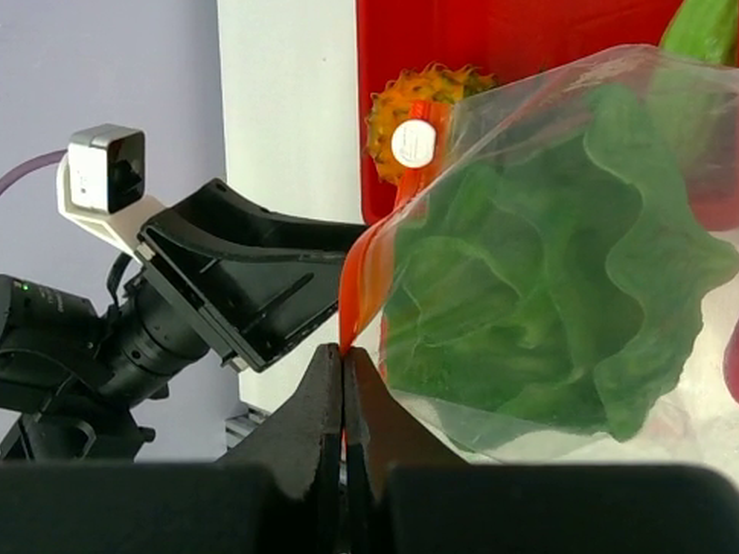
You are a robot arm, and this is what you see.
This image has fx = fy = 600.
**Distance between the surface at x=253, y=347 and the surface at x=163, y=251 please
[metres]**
0.069

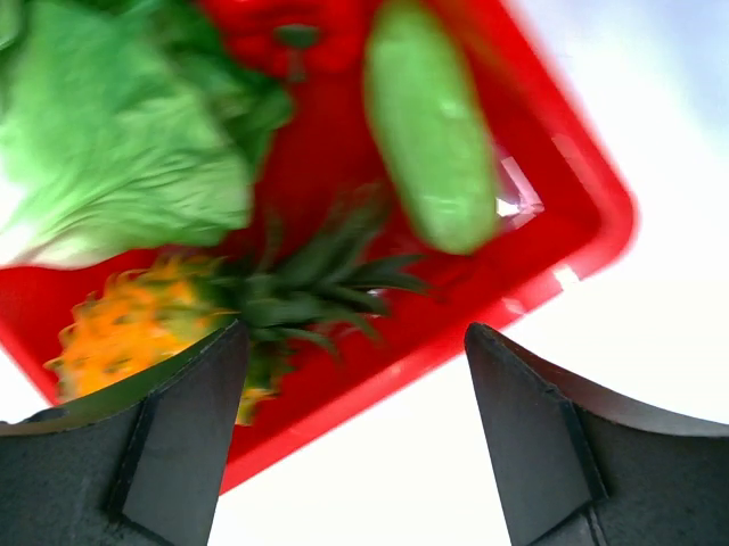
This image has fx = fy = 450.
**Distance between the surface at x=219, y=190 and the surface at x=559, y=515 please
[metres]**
0.175

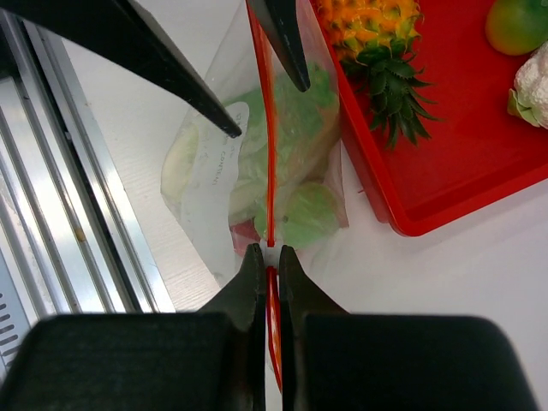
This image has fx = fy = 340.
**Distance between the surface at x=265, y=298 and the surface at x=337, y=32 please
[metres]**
0.313

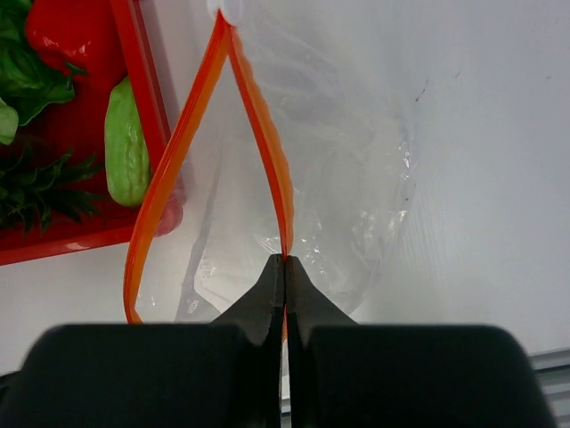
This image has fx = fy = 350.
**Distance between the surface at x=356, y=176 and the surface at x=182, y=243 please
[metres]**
0.198

